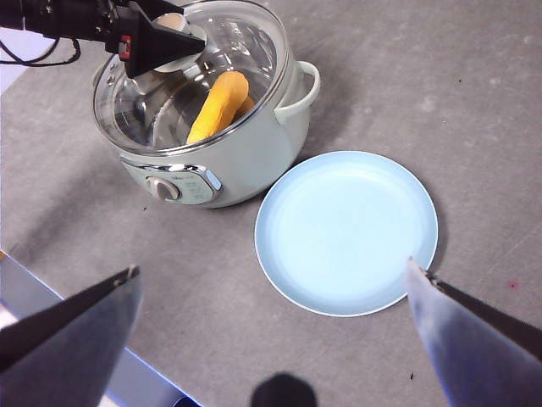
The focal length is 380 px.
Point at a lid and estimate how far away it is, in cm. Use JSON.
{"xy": [146, 114], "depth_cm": 50.0}
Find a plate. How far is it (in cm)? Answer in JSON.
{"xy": [343, 220], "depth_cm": 44.3}
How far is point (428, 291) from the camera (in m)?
0.117
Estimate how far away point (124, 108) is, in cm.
47.0
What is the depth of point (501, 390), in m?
0.088
